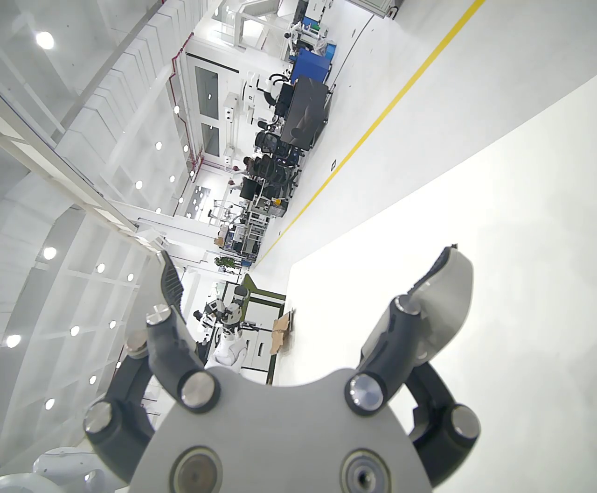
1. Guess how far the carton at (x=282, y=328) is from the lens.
77.6 centimeters
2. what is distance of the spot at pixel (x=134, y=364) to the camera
7.4 centimeters
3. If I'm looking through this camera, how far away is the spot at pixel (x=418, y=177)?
129.8 centimeters
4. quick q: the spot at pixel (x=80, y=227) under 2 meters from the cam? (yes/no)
No
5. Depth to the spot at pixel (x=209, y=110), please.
649.1 centimeters
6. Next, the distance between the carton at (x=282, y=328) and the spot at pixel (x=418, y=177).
114.7 centimeters
